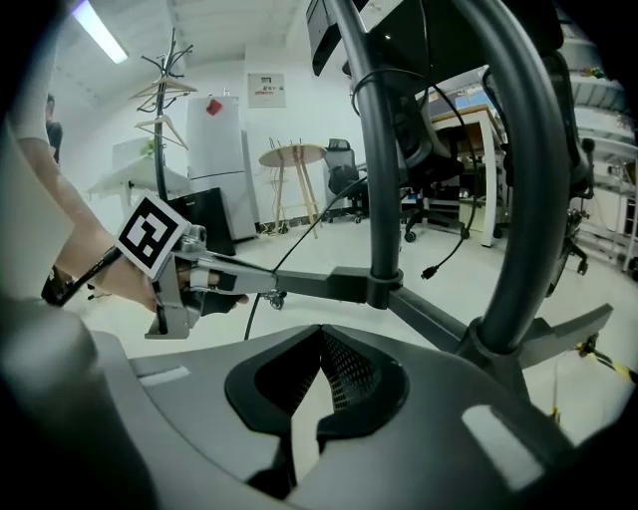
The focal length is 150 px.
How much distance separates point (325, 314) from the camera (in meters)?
0.370

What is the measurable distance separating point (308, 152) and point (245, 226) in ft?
2.918

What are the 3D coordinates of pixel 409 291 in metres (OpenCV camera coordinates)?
(0.151, 0.067, 0.229)

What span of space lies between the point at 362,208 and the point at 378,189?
1.846 m

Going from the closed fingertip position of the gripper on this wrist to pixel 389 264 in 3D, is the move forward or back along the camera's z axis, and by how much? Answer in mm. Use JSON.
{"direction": "forward", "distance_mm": 130}

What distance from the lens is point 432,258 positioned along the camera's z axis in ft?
1.869

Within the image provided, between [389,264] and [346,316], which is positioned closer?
[389,264]

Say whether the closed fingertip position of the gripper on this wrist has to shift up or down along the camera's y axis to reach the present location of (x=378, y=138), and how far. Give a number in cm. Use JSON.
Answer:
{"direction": "up", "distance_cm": 22.0}

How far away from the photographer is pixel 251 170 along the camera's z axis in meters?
1.500

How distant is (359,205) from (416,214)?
116.9 centimetres

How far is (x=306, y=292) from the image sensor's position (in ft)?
1.091

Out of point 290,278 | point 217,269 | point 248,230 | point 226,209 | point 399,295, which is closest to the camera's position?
point 217,269

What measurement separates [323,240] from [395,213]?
885 mm

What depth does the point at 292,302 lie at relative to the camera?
43.1cm

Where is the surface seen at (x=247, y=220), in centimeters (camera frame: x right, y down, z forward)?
(-71.5, -30.8, 136.0)

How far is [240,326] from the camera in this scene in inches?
13.75

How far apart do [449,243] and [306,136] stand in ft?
6.350

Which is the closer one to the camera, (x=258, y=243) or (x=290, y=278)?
(x=290, y=278)

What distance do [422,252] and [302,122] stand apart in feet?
6.675

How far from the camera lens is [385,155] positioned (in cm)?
18.8

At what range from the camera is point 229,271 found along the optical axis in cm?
14.9

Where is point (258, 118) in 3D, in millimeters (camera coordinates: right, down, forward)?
(-735, -1589, 1339)

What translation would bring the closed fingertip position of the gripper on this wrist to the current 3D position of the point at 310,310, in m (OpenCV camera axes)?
(-0.021, 0.106, 0.284)

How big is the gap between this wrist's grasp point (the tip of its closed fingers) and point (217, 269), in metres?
0.115

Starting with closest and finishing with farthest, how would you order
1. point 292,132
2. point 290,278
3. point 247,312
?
point 290,278 → point 247,312 → point 292,132

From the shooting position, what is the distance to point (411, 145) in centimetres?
69.5

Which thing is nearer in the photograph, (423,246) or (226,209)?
(423,246)
